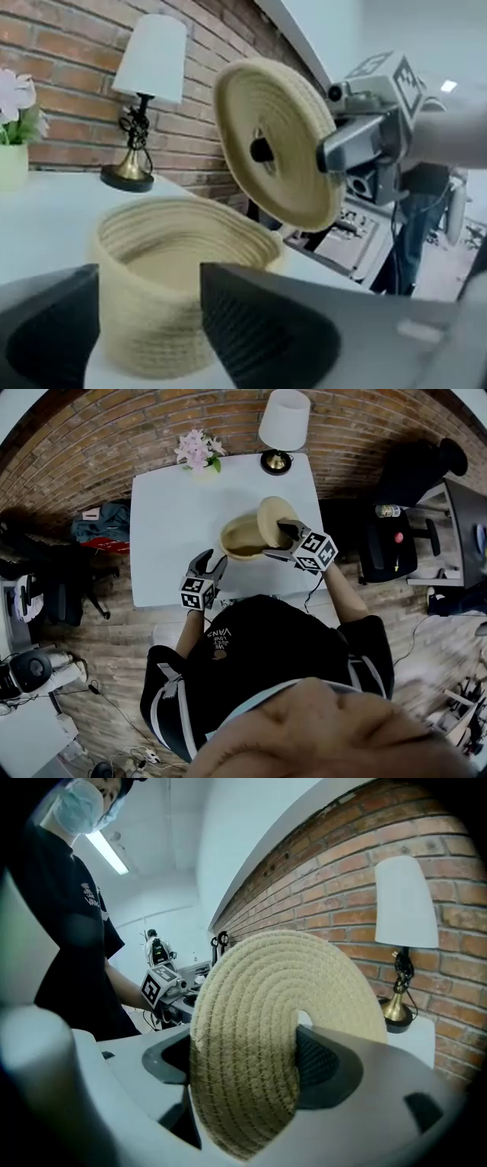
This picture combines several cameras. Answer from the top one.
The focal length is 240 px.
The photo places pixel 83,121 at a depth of 425 mm.
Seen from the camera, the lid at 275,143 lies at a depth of 261 mm.
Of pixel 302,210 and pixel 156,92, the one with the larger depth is pixel 156,92.
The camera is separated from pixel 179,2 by 518 mm.
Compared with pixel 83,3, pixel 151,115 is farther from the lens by 279 mm.
